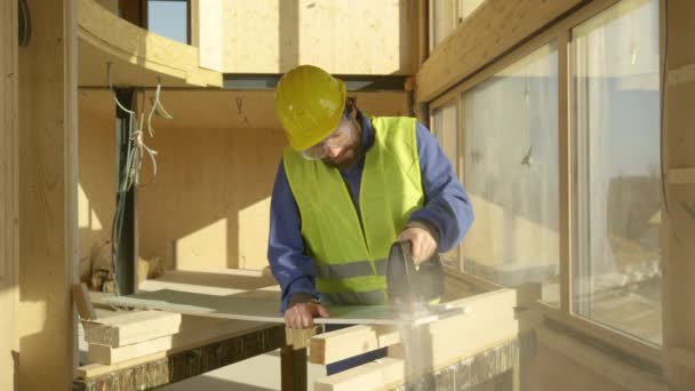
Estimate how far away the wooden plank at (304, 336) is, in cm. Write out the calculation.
Opposite edges: (285, 334), (323, 332)
Real span ≈ 17.5 cm
Apparent span = √((323 - 285)² + (334 - 332)²) = 38 px
Focal length ≈ 620 px
Depth = focal length · real span / apparent span = 620 · 17.5 / 38 = 285.5 cm
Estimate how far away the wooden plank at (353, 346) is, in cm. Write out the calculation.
Opposite edges: (309, 356), (397, 330)
Real span ≈ 25.9 cm
Apparent span = √((397 - 309)² + (356 - 330)²) = 92 px
Depth = focal length · real span / apparent span = 620 · 25.9 / 92 = 174.5 cm
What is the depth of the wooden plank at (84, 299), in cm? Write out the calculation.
Opposite edges: (76, 283), (89, 320)
Real span ≈ 17.9 cm
Apparent span = √((89 - 76)² + (320 - 283)²) = 39 px
Depth = focal length · real span / apparent span = 620 · 17.9 / 39 = 284.6 cm
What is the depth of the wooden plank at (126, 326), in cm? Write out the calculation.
Opposite edges: (85, 336), (181, 318)
Real span ≈ 37.0 cm
Apparent span = √((181 - 85)² + (336 - 318)²) = 98 px
Depth = focal length · real span / apparent span = 620 · 37.0 / 98 = 234.1 cm
